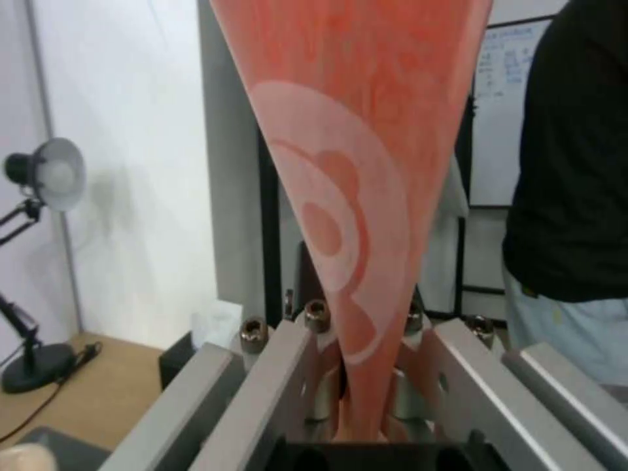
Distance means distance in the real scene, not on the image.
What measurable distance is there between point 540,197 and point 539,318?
25.3 cm

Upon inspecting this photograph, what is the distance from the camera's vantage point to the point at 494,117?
2.25 metres

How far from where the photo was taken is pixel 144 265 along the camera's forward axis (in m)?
0.85

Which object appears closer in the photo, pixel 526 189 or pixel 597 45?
pixel 597 45

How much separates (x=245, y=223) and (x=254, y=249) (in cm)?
7.7

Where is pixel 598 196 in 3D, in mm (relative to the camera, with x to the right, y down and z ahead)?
(682, -70, 760)

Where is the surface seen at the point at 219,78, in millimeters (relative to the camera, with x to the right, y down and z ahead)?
(-227, -275, 741)

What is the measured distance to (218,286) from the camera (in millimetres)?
791

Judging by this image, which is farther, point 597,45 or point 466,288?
point 466,288

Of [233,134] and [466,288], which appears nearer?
[233,134]

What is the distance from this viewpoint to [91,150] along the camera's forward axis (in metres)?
0.84

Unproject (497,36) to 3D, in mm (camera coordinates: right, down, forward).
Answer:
(1235, -1016, 2141)

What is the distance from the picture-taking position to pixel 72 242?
0.93 meters

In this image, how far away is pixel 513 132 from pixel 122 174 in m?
2.41

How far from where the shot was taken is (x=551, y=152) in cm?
81.2

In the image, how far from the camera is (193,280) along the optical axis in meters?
0.80

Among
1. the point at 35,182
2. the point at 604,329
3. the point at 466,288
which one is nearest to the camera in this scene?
the point at 35,182

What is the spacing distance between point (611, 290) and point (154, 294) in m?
1.17

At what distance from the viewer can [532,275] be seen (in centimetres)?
89.3

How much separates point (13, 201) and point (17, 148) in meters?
0.13

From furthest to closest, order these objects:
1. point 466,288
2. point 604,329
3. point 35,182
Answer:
point 466,288, point 604,329, point 35,182

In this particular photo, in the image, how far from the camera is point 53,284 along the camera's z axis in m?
0.93

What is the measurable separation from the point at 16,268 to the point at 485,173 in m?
2.61
